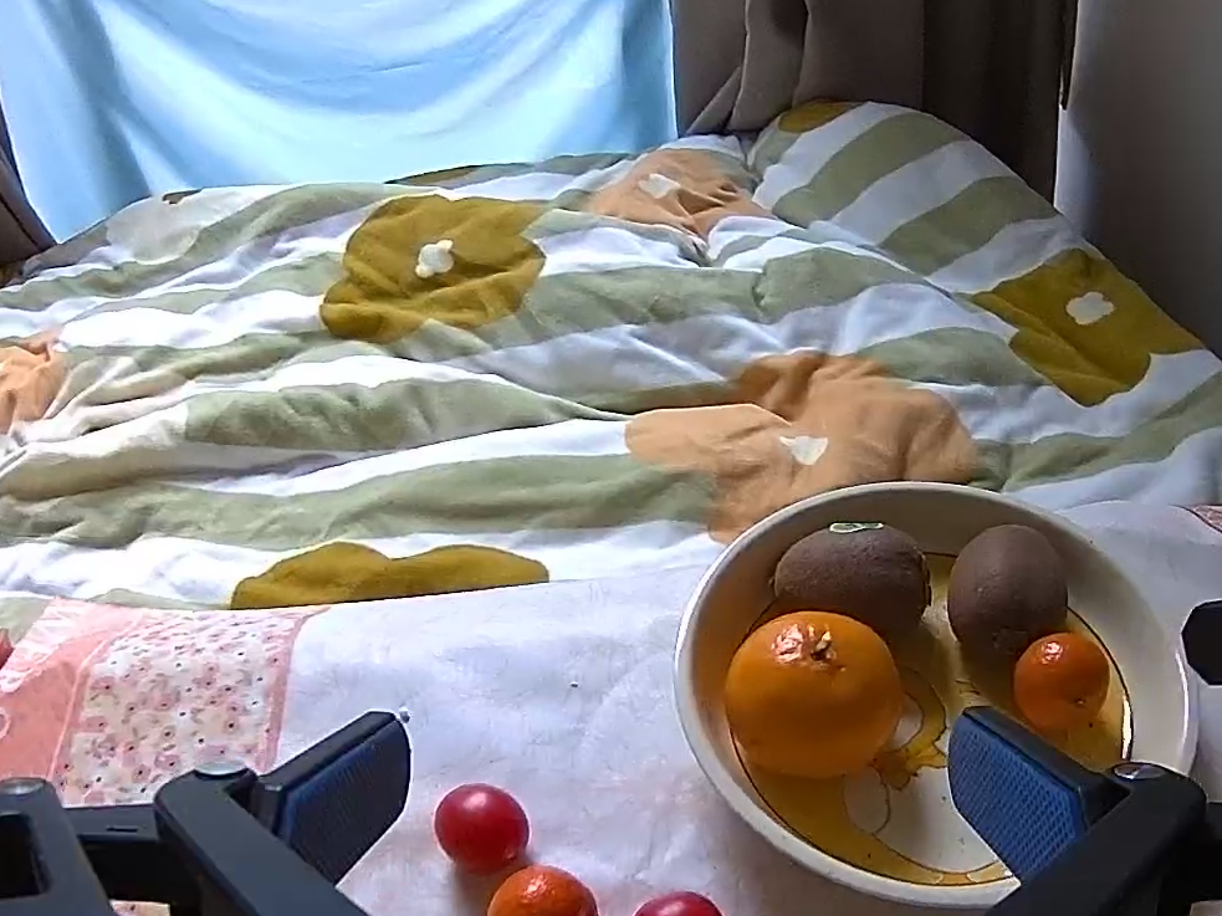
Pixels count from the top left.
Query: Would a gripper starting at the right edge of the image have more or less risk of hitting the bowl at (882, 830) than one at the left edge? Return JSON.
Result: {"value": "more"}
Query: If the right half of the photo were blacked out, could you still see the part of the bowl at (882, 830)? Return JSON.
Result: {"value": "no"}
